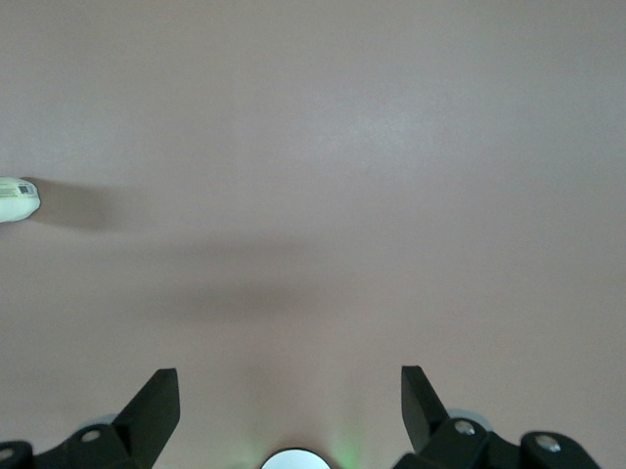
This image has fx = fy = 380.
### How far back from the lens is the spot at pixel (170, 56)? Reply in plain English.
Close to 61.4 cm.

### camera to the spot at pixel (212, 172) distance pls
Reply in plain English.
It's about 64.4 cm away.

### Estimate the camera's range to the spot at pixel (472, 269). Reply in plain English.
Roughly 66.1 cm from the viewpoint.

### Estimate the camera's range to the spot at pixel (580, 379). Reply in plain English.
Close to 68.9 cm.

